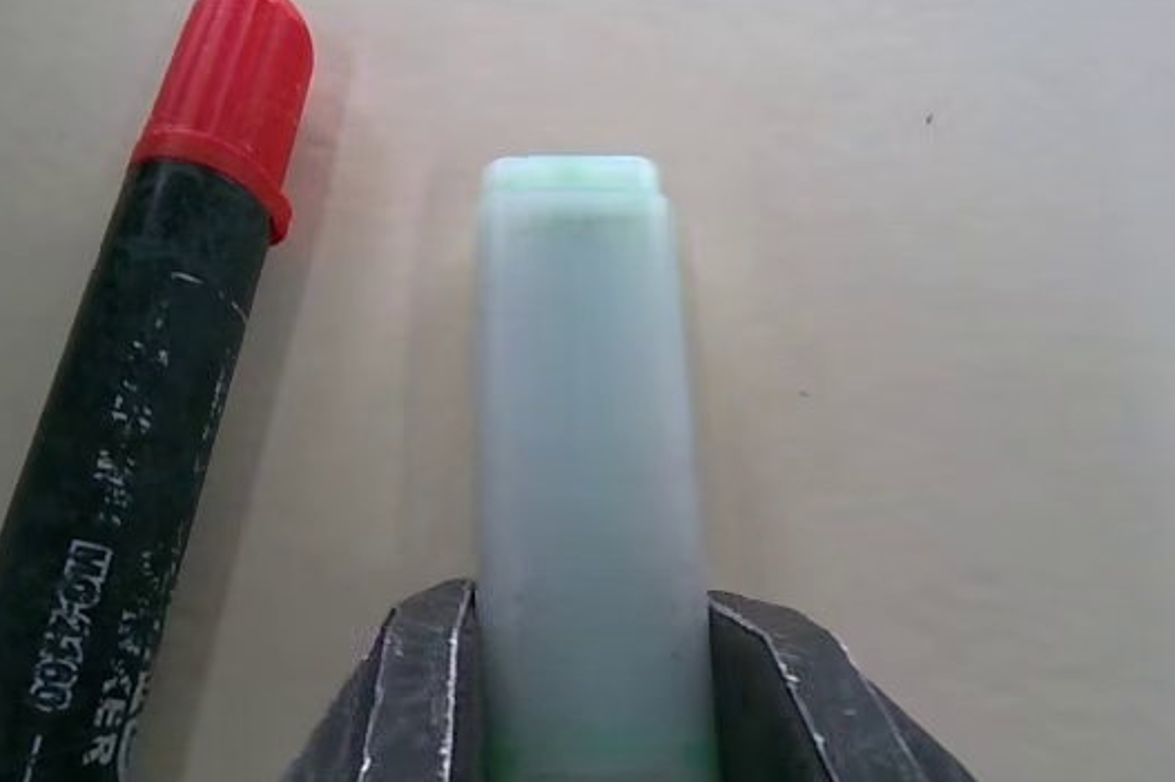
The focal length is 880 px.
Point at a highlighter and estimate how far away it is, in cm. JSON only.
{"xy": [574, 475], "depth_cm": 9.0}
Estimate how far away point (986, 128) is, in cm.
12.7
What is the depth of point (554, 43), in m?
0.125
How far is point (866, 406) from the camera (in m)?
0.113
